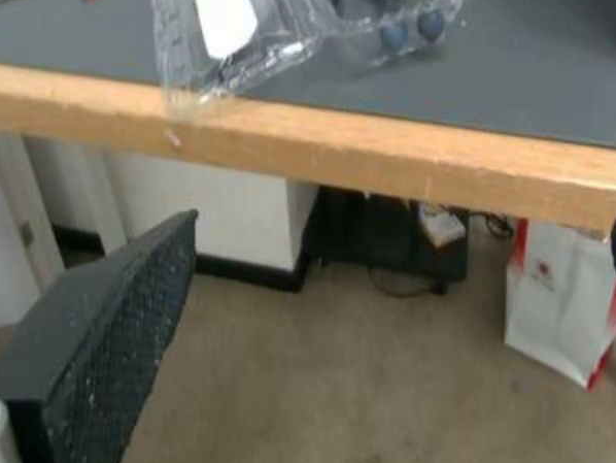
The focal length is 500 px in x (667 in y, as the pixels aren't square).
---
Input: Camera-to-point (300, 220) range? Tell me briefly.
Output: About 1287 millimetres from the camera.
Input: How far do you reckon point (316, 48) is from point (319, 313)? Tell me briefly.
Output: About 971 millimetres apart.
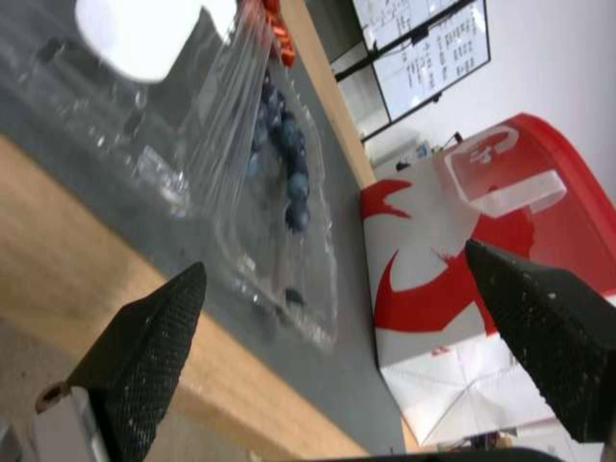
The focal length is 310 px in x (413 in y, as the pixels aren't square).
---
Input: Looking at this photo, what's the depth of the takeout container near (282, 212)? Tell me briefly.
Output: About 266 millimetres from the camera.
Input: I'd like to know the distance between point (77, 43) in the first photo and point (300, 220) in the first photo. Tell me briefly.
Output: Close to 921 millimetres.
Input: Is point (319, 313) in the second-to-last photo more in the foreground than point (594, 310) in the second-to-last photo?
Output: No
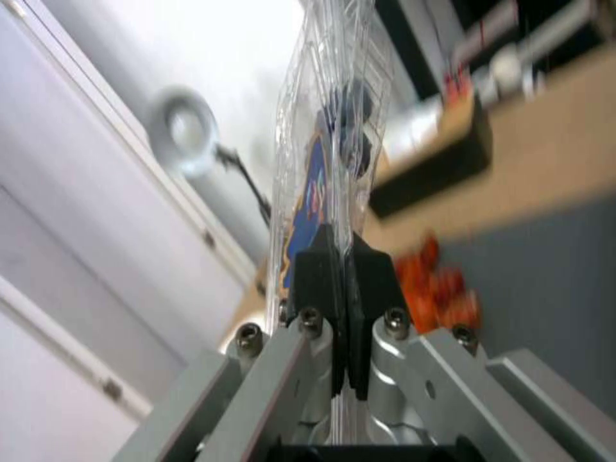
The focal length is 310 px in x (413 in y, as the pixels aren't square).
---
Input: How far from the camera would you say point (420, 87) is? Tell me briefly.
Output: Depth: 781 millimetres.
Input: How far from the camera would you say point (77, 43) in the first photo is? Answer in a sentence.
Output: I'd estimate 382 millimetres.
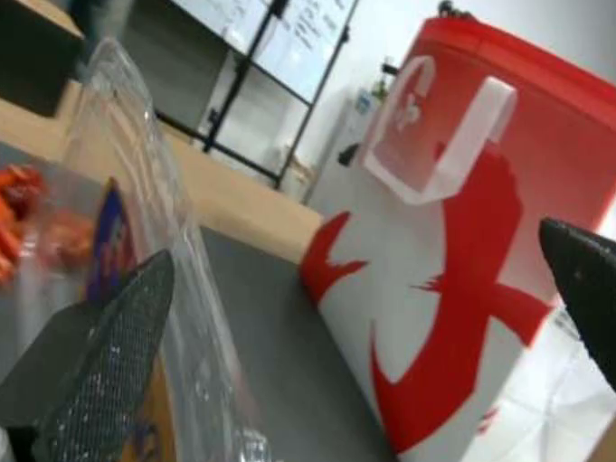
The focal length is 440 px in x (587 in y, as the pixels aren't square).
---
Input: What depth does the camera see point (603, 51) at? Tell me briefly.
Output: Depth: 3899 millimetres.
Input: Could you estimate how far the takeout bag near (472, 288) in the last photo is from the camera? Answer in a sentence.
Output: It's about 365 millimetres away.
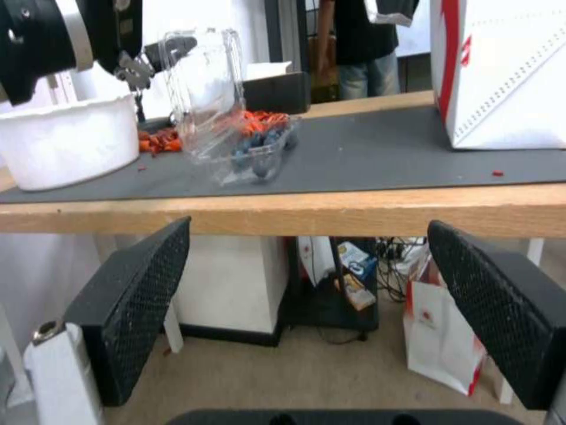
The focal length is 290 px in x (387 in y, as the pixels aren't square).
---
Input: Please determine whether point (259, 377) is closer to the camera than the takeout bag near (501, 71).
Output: No
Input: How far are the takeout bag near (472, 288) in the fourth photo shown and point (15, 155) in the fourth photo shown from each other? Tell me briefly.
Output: About 404 millimetres.
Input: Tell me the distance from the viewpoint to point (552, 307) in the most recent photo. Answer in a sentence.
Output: The depth is 71 millimetres.
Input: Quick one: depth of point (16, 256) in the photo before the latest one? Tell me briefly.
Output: 274 millimetres or so.
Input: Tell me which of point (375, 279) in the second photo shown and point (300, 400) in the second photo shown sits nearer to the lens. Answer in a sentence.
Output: That would be point (300, 400) in the second photo shown.
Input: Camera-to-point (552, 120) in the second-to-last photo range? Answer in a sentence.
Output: Its depth is about 338 millimetres.
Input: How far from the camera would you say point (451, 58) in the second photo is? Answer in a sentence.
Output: It's 2485 millimetres away.
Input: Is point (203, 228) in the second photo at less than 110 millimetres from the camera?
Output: No
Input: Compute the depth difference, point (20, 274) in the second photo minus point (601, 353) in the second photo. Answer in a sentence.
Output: It's 30 millimetres deeper.
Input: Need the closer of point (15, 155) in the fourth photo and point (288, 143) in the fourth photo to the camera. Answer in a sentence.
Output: The nearer one is point (15, 155) in the fourth photo.
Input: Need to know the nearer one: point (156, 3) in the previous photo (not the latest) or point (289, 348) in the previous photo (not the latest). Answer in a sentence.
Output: That's point (289, 348) in the previous photo (not the latest).
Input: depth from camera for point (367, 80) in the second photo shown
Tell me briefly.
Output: 2935 millimetres, roughly.
